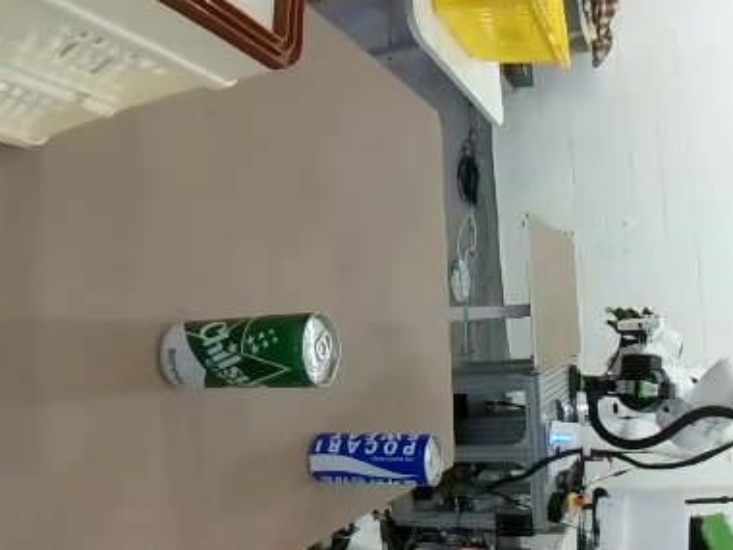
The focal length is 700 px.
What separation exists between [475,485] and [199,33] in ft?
9.295

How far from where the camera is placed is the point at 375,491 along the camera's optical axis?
84.3 cm

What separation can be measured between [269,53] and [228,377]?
0.259 meters

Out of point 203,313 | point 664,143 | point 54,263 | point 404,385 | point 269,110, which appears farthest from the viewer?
point 664,143

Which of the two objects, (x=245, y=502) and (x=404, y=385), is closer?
(x=245, y=502)

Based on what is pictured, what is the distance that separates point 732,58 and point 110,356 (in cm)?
465.0

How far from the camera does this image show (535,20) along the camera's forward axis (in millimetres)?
1194

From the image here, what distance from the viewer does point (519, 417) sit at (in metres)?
2.924

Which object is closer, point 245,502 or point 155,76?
point 155,76

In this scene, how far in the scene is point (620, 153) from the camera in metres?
4.436

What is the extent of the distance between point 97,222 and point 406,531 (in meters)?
2.736

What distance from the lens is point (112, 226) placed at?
48.8 centimetres

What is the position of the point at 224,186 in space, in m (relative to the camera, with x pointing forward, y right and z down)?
(0.613, -0.127, -0.080)

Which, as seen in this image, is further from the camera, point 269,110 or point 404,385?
point 404,385

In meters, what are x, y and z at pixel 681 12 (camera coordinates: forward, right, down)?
(4.230, 2.101, -1.853)

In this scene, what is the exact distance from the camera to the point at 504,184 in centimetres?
488.1

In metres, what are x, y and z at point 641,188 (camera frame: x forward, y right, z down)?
(4.347, 1.799, -0.599)

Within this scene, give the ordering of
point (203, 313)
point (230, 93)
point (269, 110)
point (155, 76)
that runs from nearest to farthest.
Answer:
point (155, 76) < point (203, 313) < point (230, 93) < point (269, 110)

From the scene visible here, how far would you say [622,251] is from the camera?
14.415 feet

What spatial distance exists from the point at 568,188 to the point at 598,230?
1.221ft

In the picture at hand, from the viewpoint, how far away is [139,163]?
518 mm

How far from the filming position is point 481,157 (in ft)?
15.389

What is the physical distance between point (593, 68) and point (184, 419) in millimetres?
4642
